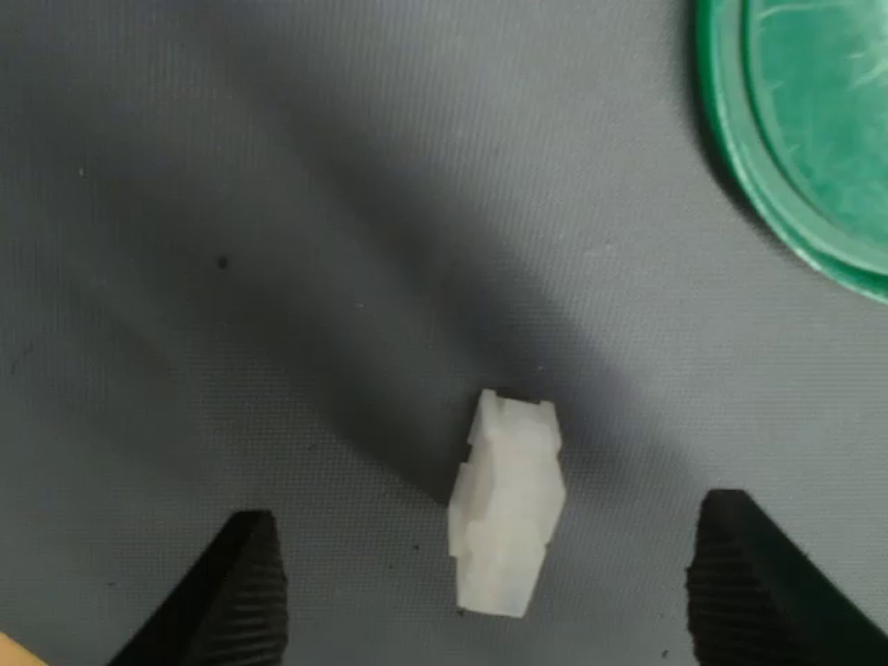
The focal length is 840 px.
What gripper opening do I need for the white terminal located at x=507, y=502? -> About 0.6 in, judging by the image.
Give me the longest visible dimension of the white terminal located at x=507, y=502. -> close to 1.2 in
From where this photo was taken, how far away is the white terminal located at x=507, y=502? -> Close to 4.6 in.
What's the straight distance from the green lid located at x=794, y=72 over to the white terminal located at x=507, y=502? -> I get 2.7 in.
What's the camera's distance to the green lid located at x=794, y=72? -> About 4.2 in from the camera.
